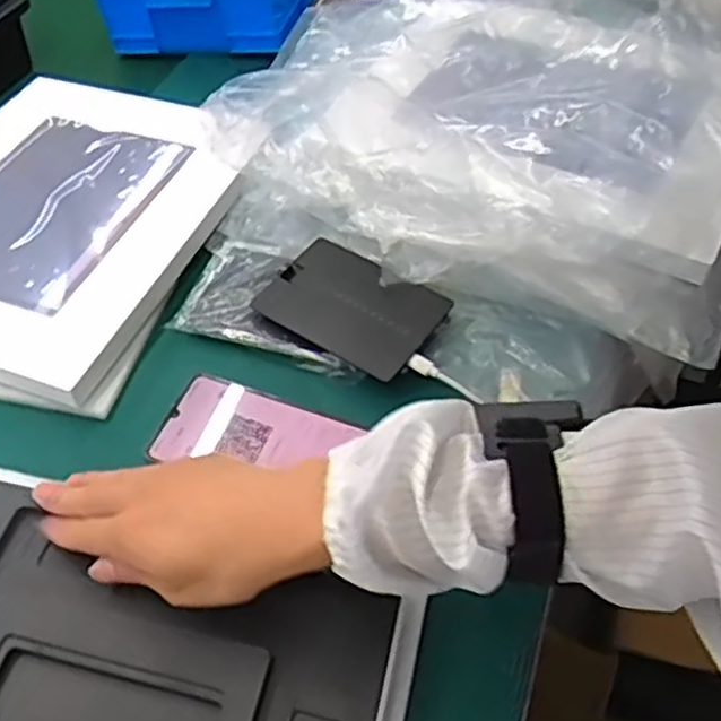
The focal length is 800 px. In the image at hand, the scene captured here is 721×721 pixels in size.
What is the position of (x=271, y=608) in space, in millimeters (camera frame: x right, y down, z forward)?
(-44, 122, 402)

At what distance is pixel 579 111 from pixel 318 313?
23.6cm

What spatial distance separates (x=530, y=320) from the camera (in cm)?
54.9

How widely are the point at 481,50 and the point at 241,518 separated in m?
0.442

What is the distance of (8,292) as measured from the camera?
0.552m

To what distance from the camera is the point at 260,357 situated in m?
0.544

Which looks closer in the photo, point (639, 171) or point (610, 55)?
point (639, 171)

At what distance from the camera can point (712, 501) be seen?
12.47 inches

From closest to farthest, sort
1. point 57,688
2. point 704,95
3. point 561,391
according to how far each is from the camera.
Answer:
1. point 57,688
2. point 561,391
3. point 704,95

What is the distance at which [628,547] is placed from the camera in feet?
1.113

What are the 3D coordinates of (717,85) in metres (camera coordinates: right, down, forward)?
(0.255, -0.197, 0.569)

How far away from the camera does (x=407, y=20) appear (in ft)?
2.221

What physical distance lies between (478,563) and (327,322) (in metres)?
0.230

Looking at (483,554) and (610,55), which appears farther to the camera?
(610,55)

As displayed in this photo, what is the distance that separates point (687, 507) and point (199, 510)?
8.33 inches

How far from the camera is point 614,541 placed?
34.1cm

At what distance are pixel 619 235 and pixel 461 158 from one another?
114 mm

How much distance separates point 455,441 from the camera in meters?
0.373

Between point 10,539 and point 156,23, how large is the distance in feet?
1.724

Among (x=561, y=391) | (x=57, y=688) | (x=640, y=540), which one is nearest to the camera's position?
(x=640, y=540)

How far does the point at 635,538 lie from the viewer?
0.338m

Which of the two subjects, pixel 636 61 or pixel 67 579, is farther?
pixel 636 61

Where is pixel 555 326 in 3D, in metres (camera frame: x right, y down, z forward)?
(0.132, -0.024, 0.545)
